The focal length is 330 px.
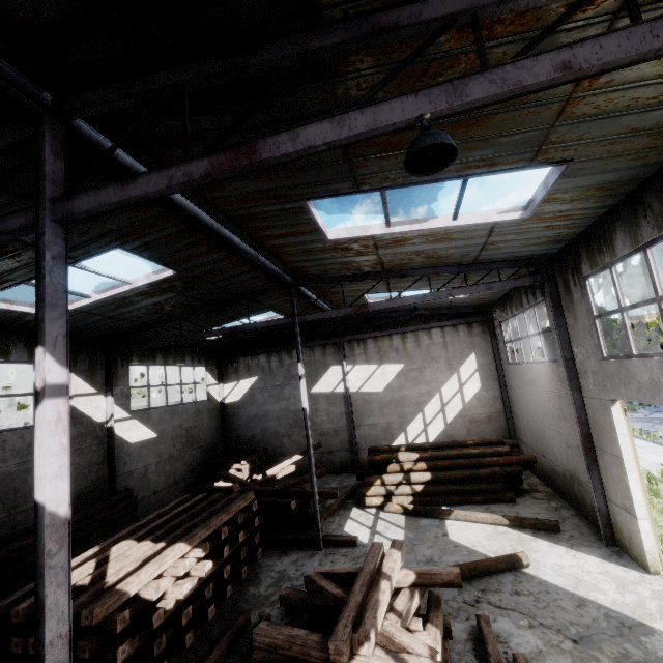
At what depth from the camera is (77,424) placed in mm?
11609

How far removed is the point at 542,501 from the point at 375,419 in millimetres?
8224

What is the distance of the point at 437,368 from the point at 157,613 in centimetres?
1488

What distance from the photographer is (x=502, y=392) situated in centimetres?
1661

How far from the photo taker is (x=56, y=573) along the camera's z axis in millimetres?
3150

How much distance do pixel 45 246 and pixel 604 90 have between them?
652 cm

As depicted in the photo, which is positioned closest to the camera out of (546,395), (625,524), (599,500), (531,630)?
(531,630)

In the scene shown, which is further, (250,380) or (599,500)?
(250,380)

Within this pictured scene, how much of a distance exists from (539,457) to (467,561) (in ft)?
22.3

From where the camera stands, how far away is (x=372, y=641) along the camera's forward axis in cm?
425

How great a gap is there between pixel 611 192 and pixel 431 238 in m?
3.43

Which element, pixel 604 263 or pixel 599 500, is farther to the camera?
pixel 599 500

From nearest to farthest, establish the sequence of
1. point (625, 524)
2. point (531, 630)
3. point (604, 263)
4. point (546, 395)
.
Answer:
1. point (531, 630)
2. point (604, 263)
3. point (625, 524)
4. point (546, 395)

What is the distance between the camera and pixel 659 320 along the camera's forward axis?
36.2m

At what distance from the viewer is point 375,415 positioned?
18094 mm

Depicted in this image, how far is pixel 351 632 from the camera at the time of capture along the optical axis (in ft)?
14.3

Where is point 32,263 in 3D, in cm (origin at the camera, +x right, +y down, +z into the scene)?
(-634, -144, 704)

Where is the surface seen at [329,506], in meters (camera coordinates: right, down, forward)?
(-0.06, 6.93, 13.16)

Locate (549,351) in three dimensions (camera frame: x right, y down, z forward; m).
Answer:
(36.57, 3.39, 55.59)

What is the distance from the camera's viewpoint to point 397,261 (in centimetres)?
988

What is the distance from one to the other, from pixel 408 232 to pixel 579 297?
4827mm

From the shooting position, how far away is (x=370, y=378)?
1839 cm

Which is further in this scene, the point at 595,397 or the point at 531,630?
the point at 595,397
